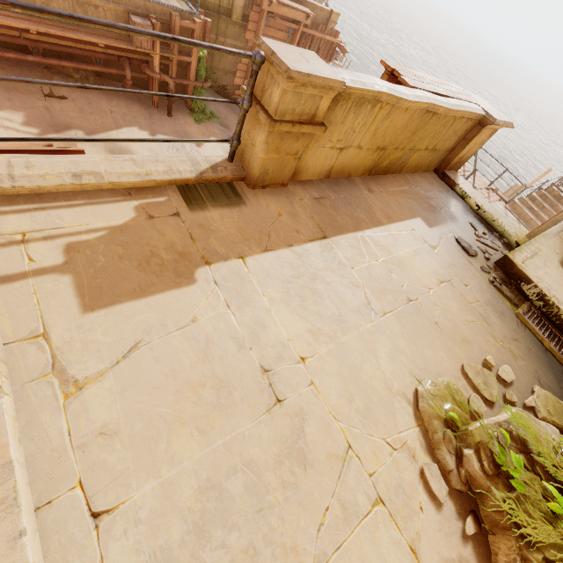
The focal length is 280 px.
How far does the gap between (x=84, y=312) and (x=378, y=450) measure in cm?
212

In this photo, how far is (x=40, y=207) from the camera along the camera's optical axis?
2006 millimetres

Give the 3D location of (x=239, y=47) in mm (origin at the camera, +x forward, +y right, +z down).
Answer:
(12867, -1910, -10676)

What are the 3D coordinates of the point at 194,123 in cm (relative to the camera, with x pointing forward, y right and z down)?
(1159, -357, -650)

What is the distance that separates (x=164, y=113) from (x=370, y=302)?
38.7 feet

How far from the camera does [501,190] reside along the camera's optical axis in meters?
38.2

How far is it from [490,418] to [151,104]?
13.2m

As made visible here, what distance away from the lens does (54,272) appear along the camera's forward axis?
179cm

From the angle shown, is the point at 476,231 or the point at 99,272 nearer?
the point at 99,272

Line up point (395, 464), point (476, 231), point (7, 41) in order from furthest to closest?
point (7, 41) > point (476, 231) > point (395, 464)

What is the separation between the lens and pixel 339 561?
151cm

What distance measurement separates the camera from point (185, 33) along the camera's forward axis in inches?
388

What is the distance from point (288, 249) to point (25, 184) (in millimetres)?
2017

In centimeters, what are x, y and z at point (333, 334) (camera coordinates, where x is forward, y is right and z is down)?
(234, 44, 44)

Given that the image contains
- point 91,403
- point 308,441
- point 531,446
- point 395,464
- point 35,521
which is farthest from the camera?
point 531,446

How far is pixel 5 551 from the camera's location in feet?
3.41

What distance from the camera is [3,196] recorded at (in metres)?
1.95

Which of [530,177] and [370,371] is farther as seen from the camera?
[530,177]

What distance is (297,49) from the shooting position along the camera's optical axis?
8.05 feet

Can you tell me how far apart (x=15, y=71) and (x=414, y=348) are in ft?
40.6

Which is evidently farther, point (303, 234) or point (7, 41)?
point (7, 41)

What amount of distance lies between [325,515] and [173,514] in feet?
2.72

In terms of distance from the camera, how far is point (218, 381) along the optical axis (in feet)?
5.88
